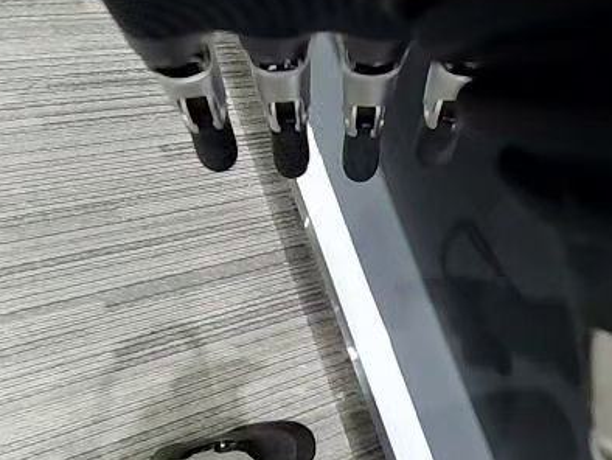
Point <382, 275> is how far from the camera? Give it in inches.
20.3 inches.
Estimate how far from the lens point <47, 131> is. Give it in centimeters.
65.8 centimeters.
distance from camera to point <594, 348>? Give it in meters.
0.066 meters.
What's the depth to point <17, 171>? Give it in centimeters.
63.0 centimeters.
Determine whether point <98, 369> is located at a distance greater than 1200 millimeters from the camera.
No.
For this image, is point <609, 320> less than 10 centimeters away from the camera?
Yes.
